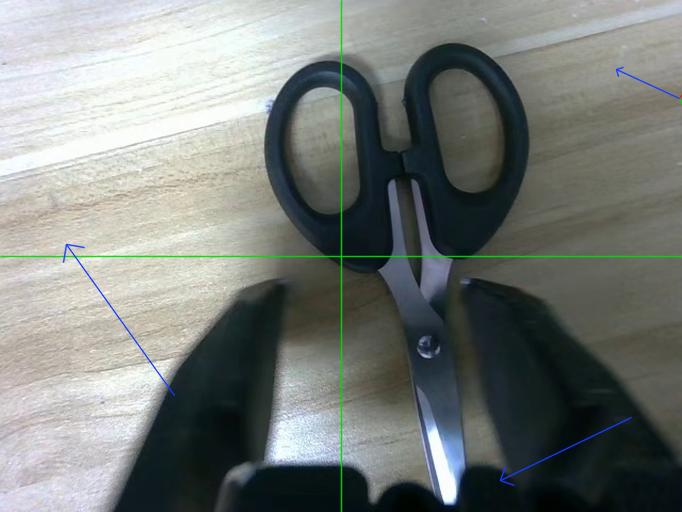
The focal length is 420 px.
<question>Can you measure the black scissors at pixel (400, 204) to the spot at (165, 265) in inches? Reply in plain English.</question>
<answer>The distance of the black scissors at pixel (400, 204) from the spot at (165, 265) is about 2.6 inches.</answer>
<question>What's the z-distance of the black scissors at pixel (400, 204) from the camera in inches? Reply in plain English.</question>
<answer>Looking through the camera, the black scissors at pixel (400, 204) is about 4.4 inches away.</answer>
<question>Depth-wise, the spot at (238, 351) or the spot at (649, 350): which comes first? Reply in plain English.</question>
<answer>Looking at the spot at (238, 351) and the spot at (649, 350), the camera sits closer to the spot at (238, 351).</answer>
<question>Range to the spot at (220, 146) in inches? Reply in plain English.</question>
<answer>The range from the camera to the spot at (220, 146) is 4.7 inches.</answer>
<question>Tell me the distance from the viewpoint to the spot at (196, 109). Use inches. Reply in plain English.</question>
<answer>Seen from the camera, the spot at (196, 109) lies at a depth of 4.7 inches.</answer>
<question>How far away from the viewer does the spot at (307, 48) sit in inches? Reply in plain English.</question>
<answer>The spot at (307, 48) has a depth from the camera of 4.7 inches.</answer>
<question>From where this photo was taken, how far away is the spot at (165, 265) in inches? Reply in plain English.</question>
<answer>Measured from the camera, the spot at (165, 265) is 4.6 inches away.</answer>
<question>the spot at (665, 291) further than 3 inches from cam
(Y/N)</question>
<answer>Y.</answer>
